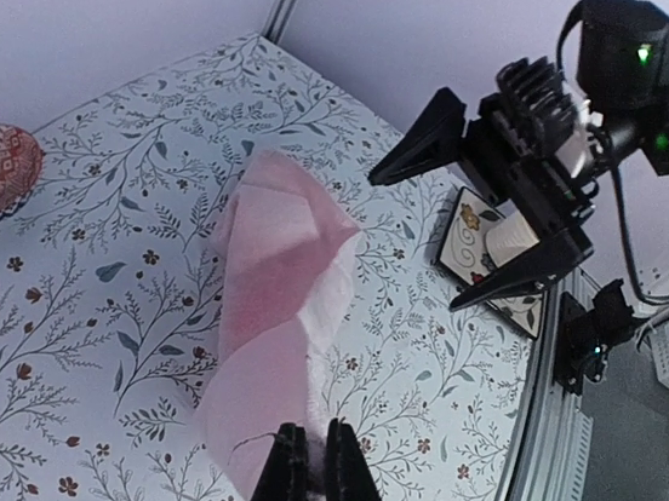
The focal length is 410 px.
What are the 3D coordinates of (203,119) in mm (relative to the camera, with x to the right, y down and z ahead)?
(-180, -180, 528)

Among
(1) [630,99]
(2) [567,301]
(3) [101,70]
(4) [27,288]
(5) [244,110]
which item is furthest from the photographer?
(2) [567,301]

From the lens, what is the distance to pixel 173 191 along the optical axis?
1.461ft

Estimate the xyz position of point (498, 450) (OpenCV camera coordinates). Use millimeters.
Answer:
(204, 248, 445)

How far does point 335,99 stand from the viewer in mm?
690

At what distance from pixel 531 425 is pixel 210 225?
490mm

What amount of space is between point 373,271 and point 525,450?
31.6 cm

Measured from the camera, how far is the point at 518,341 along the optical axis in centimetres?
56.3

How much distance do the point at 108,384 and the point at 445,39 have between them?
2.265 feet

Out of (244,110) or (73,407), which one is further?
(244,110)

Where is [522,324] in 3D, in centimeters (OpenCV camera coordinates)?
(28.0, 11.2, 56.6)

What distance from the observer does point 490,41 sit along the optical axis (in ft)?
1.947

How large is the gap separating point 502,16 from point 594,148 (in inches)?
18.29

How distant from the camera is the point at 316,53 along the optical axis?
2.456 feet

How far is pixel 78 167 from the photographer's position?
40.2 centimetres

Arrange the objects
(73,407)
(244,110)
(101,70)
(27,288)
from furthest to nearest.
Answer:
1. (244,110)
2. (101,70)
3. (27,288)
4. (73,407)

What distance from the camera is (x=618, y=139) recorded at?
9.19 inches

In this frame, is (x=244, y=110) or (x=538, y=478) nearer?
(x=538, y=478)

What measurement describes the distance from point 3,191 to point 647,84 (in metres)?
0.566

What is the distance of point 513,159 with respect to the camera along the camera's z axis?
0.817 ft

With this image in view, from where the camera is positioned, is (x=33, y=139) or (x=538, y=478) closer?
(x=33, y=139)

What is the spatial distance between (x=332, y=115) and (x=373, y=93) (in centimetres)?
14.2

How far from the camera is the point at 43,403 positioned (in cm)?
27.1
